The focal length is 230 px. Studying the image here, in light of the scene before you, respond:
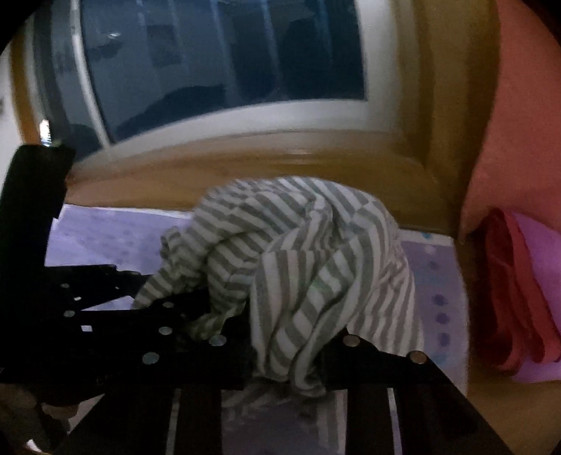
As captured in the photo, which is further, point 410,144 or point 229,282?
point 410,144

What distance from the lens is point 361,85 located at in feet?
0.756

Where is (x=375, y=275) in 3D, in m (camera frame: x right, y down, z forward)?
(0.043, 0.022, 0.094)

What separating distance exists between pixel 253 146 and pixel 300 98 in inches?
3.65

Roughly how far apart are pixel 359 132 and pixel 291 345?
0.903 feet

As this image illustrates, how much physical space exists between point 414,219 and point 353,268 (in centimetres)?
15.8

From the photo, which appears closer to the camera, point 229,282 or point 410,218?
point 229,282

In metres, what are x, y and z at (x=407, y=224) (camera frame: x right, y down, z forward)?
(0.135, -0.005, 0.214)

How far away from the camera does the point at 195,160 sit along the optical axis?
0.946 feet

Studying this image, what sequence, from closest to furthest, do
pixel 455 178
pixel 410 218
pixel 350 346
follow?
1. pixel 350 346
2. pixel 455 178
3. pixel 410 218

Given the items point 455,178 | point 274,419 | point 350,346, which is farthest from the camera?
point 455,178

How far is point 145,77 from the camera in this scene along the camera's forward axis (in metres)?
0.293

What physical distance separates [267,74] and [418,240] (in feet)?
0.924

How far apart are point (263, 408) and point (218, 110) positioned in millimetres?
377

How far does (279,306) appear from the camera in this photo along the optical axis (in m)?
0.100

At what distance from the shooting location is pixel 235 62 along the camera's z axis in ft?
0.831

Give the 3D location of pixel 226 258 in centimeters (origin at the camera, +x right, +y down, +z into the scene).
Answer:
(-3.0, 1.7, 12.2)

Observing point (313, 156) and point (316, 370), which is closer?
point (316, 370)

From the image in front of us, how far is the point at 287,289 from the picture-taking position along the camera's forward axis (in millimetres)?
103

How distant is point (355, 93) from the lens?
240mm

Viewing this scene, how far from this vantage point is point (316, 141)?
0.859 ft

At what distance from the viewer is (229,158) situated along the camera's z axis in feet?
0.865

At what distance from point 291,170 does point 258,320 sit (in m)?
0.173
